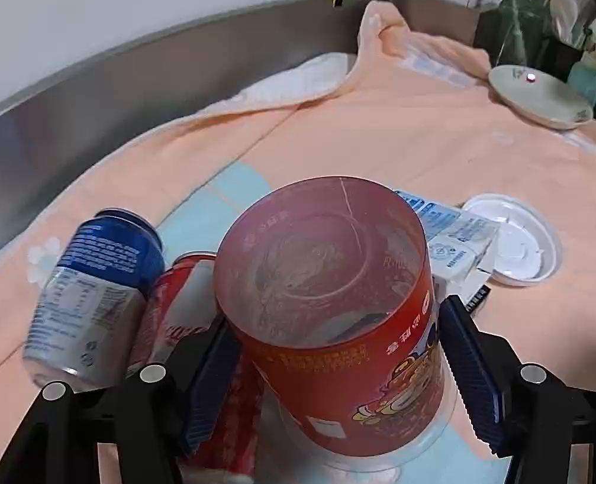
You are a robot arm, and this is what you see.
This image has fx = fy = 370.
I want to know how far the spot at (261, 383) is from the camera.
The spot at (261, 383) has a depth from the camera of 157 mm.
Tell me the distance from the viewpoint to the spot at (108, 106).
Looking through the camera, the spot at (108, 106) is about 269 mm away.
What's the camera's distance to the spot at (155, 174)?
Looking through the camera, the spot at (155, 174) is about 293 mm away.
Does the spot at (184, 239) or the spot at (447, 312) sit farther from the camera?
Of the spot at (184, 239) and the spot at (447, 312), the more distant from the viewpoint is the spot at (184, 239).
which is deeper the spot at (311, 228) or the spot at (560, 126)
Measured from the camera, the farther of the spot at (311, 228) and the spot at (560, 126) is the spot at (560, 126).
